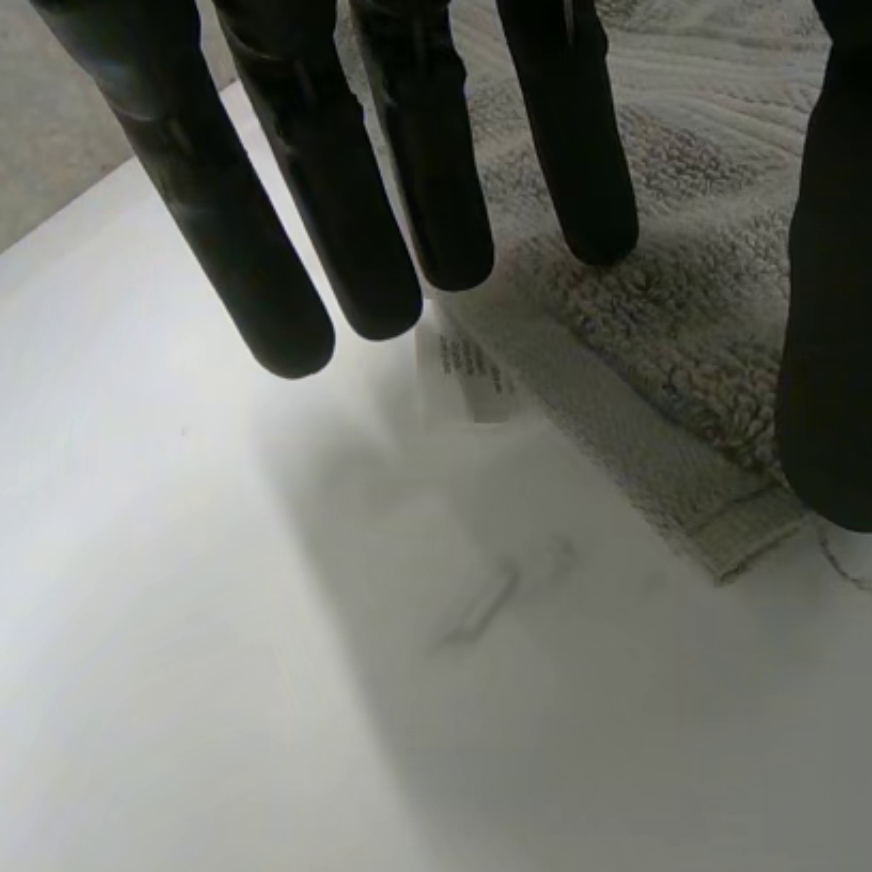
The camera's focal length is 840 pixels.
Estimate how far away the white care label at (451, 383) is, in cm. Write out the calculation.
Physical span ≈ 1.8 cm
Edges: (425, 411), (482, 351)
Span in the image = √((482 - 425)² + (411 - 351)²) = 83 px
Distance = focal length × physical span / span in the image = 840 × 1.8 / 83 = 18.2 cm
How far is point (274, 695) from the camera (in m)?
0.142
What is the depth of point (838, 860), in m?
0.087
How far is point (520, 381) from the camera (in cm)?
16.6
